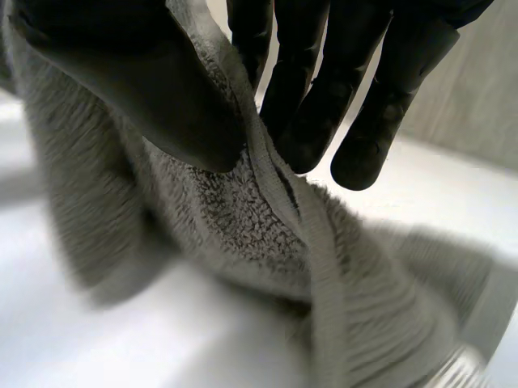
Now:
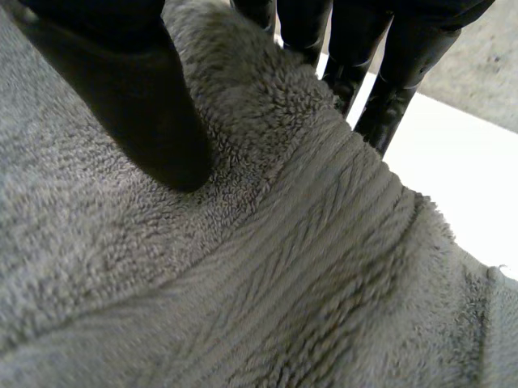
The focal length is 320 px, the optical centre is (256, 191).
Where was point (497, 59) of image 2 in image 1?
out of view
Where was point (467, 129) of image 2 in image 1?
out of view
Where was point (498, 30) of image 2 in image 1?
out of view
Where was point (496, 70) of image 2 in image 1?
out of view
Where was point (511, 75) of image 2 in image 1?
out of view
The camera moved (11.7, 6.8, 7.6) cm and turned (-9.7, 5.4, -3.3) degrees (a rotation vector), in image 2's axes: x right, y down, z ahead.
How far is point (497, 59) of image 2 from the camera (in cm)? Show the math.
In image 1: out of view, so can't triangulate
Depth: about 43.3 cm
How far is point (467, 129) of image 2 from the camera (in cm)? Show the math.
In image 1: out of view, so can't triangulate
Depth: about 41.1 cm
